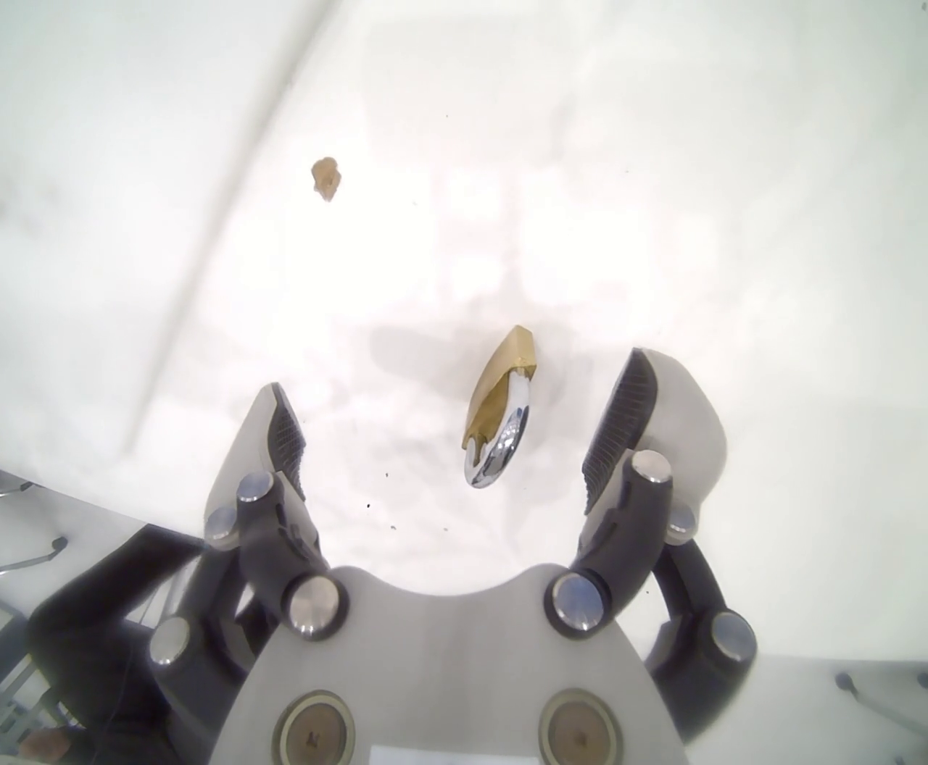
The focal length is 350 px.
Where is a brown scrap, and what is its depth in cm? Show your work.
Pixel: (327, 177)
Edges: (323, 158), (330, 200)
Span in the image = sqrt((330 - 323)**2 + (200 - 158)**2) = 43 px
Actual span ~ 1.5 cm
Depth = focal length * actual span / span in the image = 350 * 1.5 / 43 = 12.2 cm
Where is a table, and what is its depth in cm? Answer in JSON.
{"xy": [654, 180], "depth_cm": 11.5}
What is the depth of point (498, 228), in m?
0.128
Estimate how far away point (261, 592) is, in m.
0.064
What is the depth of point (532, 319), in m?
0.141
